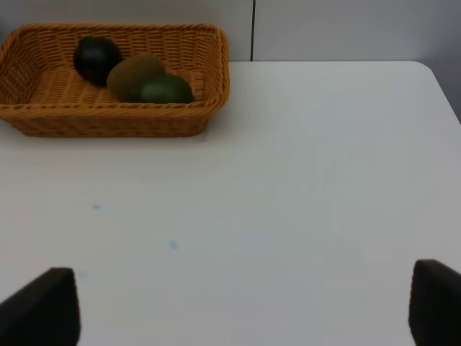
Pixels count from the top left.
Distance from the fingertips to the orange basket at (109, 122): 43.4 centimetres.
